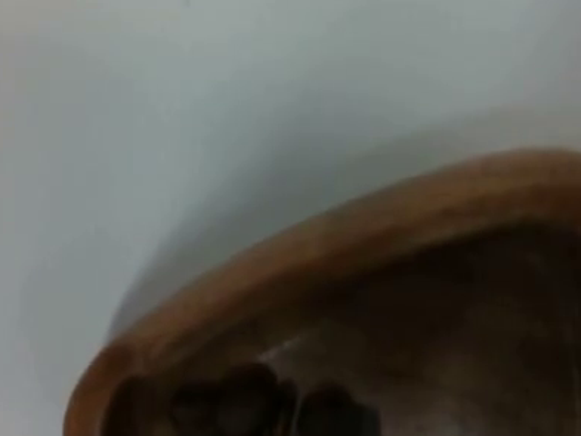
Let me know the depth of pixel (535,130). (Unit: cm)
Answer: The depth is 13.8 cm.
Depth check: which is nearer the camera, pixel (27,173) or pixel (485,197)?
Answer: Pixel (485,197) is the nearer one.
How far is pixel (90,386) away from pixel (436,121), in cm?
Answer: Best guess: 6.7 cm.
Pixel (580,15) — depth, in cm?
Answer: Around 13.5 cm.
